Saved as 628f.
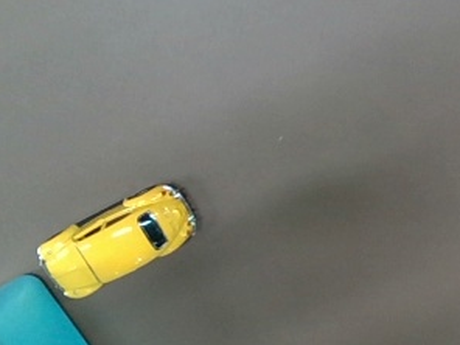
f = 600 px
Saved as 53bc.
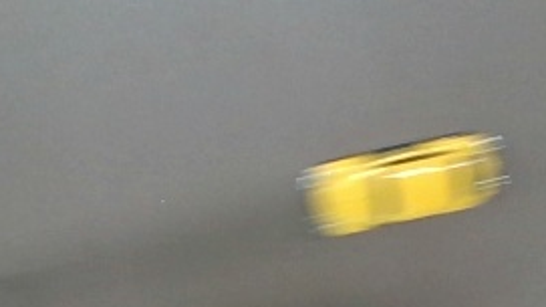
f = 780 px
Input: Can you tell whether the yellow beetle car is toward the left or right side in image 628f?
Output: Left
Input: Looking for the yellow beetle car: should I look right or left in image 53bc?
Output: Right
